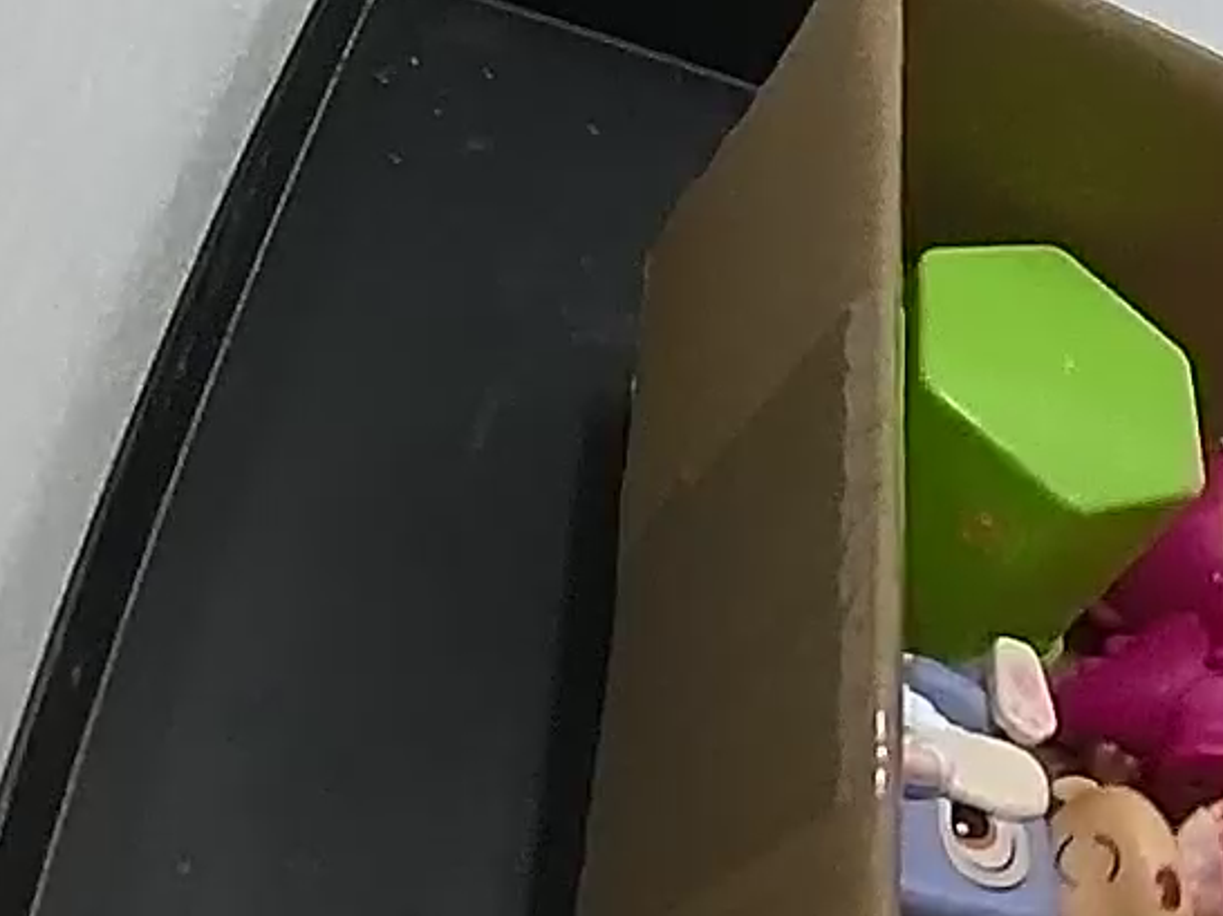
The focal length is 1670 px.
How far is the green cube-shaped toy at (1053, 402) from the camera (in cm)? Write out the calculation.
True size ≈ 5.8 cm
Edge pixels: (1053, 247), (1053, 641)
Apparent size = 641 − 247 = 394 px
Depth = focal length × true size / apparent size = 1670 × 5.8 / 394 = 24.6 cm
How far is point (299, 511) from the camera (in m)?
0.246
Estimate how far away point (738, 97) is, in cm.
33.1
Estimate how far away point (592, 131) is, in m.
0.311
